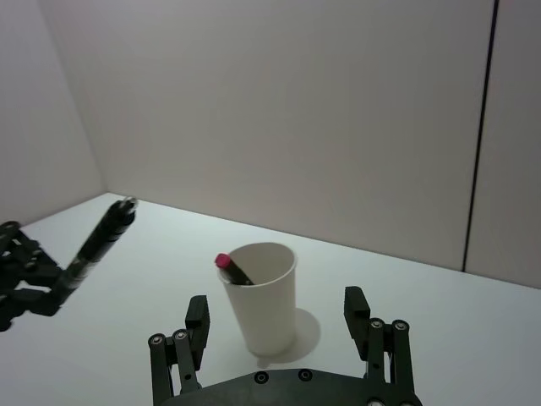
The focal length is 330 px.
Which is the far one, pixel (431, 33) or pixel (348, 205)? pixel (348, 205)
Where along the depth axis is pixel (31, 66), counting from the camera, in cm? Number only. 78.8
If you measured straight from pixel (472, 17) to pixel (348, 205) with a ruler, what would you get, in cm? Number only. 32.2
